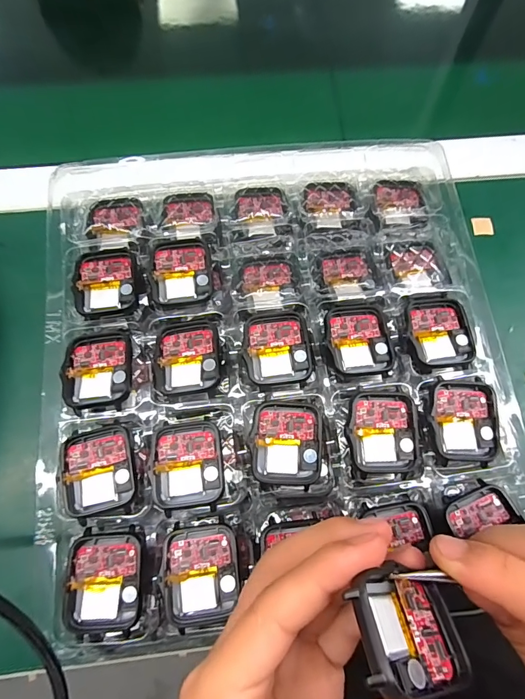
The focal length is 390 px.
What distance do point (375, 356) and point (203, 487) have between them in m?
0.121

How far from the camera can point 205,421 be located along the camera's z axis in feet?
0.706

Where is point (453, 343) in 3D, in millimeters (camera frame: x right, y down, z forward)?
(115, -3, 233)

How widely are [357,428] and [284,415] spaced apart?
0.040 metres

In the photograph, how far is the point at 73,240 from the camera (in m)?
0.257

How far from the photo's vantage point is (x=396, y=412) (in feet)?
0.700

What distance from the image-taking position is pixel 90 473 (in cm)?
20.8

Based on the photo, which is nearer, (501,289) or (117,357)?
(117,357)

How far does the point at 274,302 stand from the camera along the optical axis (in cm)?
24.4

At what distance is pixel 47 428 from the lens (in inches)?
8.38

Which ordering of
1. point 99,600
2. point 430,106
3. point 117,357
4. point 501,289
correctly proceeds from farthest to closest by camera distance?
point 430,106 > point 501,289 > point 117,357 > point 99,600

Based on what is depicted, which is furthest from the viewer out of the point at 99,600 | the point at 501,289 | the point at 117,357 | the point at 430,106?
the point at 430,106

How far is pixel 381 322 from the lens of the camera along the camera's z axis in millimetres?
236

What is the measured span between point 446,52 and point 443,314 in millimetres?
658

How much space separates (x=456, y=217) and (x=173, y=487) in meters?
0.248

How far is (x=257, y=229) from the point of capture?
0.871 feet

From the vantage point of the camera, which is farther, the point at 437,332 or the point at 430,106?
the point at 430,106

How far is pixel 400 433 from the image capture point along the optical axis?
211 mm

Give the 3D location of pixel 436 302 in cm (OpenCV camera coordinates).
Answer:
(10.9, -2.9, 24.2)

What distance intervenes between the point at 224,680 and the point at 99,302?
0.200 m

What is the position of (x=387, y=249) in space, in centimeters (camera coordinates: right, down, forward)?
(8.2, -6.5, 25.6)

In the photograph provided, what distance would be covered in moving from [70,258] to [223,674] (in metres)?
0.233
